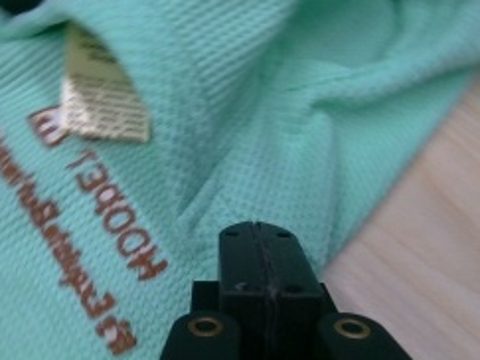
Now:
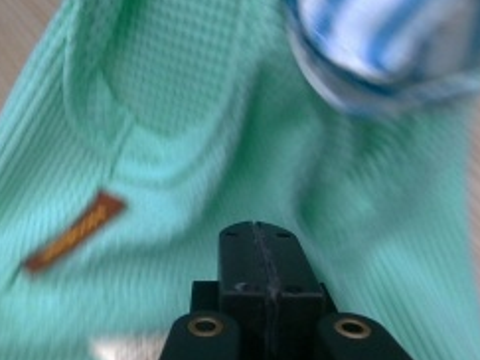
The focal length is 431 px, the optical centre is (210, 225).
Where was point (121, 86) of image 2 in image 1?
out of view
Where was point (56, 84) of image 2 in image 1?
out of view
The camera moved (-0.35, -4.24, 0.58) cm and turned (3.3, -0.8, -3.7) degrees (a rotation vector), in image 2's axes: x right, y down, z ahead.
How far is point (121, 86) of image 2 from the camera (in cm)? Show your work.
Same point in image 1: out of view, so can't triangulate
Depth: about 13.6 cm
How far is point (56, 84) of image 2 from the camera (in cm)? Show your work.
Same point in image 1: out of view, so can't triangulate
Depth: about 12.8 cm
